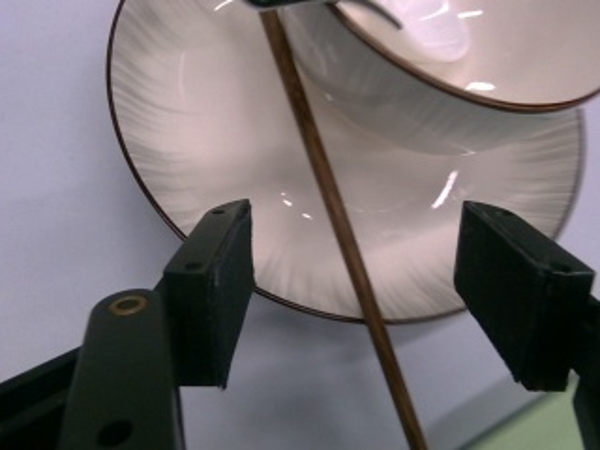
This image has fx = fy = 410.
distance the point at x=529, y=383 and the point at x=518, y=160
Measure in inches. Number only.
4.7
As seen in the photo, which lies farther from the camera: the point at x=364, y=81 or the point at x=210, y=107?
point at x=210, y=107
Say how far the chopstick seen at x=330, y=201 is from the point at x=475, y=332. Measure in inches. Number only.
3.1
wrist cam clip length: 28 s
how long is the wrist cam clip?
28 s
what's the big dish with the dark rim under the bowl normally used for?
serving food
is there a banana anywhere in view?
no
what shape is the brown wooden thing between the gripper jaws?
long thin stick
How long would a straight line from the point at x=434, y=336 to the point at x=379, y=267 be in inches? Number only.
1.5
